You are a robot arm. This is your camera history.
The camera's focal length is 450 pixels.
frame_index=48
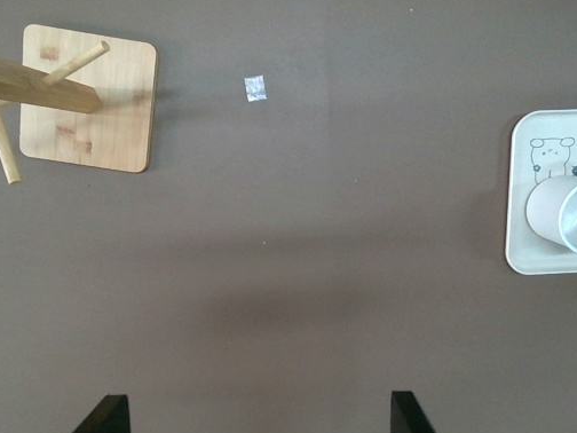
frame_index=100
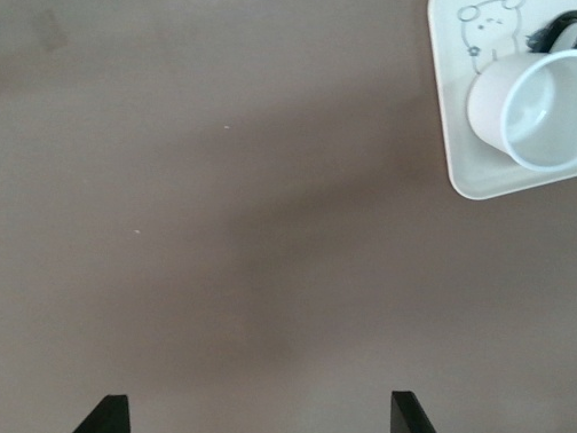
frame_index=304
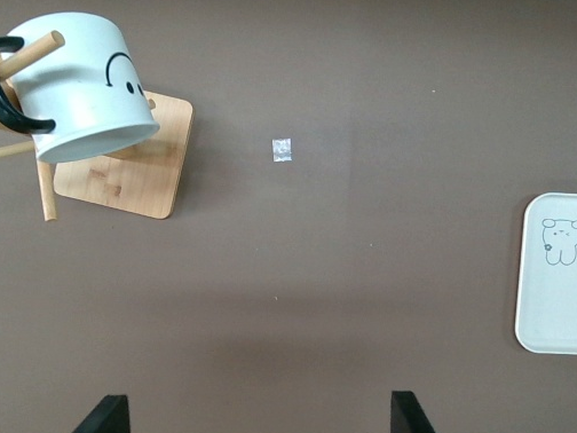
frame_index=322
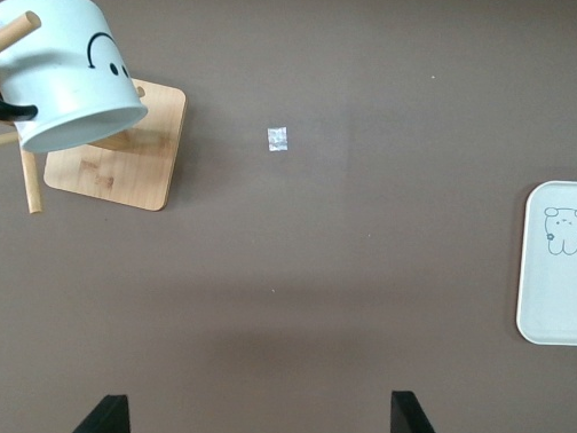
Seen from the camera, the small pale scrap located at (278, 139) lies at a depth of 58.4 centimeters.
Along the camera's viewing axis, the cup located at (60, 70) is 29.6 centimeters out.
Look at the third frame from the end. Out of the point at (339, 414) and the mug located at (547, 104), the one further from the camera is the point at (339, 414).
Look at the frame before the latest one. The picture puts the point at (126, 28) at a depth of 59.4 centimeters.
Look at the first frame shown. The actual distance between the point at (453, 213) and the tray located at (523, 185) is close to 9.8 centimeters.
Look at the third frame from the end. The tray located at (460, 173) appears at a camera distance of 45.5 centimeters.
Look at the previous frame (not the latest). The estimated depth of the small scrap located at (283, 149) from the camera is 59.8 centimeters.
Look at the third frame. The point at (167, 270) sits 60.3 centimeters from the camera.
